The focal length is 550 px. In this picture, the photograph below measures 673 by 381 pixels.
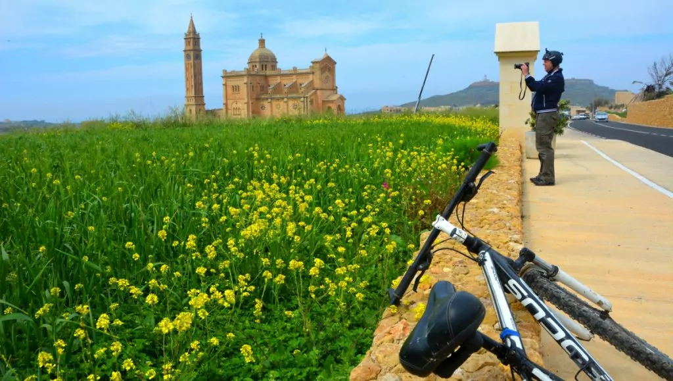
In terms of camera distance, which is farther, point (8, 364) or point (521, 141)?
point (521, 141)

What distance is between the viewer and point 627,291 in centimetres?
390

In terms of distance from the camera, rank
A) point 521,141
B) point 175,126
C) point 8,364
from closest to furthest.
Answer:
point 8,364, point 521,141, point 175,126

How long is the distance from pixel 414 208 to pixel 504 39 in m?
9.55

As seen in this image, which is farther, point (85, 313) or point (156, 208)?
point (156, 208)

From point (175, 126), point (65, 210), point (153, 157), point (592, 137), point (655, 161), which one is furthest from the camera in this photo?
point (592, 137)

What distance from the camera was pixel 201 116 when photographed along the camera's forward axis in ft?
59.8

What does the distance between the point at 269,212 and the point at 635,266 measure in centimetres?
294

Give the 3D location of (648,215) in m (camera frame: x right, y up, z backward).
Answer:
(3.42, -0.27, -6.07)

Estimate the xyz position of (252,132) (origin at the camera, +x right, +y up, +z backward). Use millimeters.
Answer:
(-1642, 1133, -10836)

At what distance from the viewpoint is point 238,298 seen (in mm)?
3270

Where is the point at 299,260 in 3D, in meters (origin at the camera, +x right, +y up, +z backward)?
(-0.24, -0.45, -3.56)

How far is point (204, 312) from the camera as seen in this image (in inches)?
98.3

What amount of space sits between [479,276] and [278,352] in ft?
4.62

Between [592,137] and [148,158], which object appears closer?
[148,158]

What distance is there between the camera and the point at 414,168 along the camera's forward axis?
21.0ft

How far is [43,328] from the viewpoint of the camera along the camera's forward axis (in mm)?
2674

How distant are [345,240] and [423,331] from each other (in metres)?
2.71

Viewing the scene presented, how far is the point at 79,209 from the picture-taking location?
3.92 m

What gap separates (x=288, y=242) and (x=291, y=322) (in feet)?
2.59

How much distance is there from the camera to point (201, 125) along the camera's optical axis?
16.0 meters

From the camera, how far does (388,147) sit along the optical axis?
8.00m

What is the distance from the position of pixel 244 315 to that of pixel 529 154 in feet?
33.6
